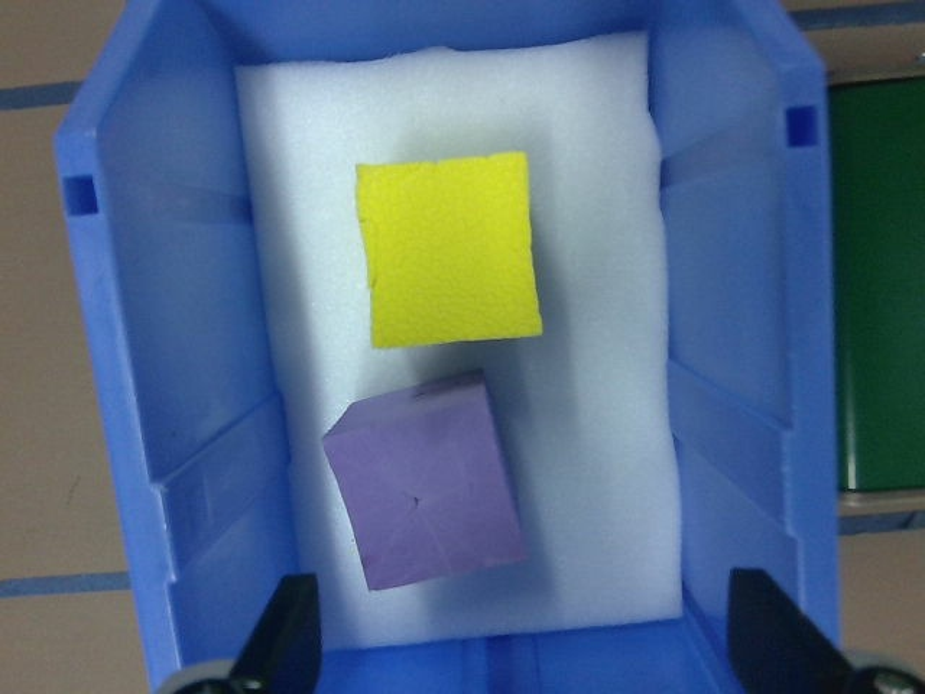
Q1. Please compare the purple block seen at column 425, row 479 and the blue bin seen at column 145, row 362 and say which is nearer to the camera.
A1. The blue bin

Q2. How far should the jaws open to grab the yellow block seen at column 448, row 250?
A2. 5.4 centimeters

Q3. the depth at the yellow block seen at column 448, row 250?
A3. 21.9 centimeters

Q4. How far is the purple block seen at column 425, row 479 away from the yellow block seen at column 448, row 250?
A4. 8.0 centimeters

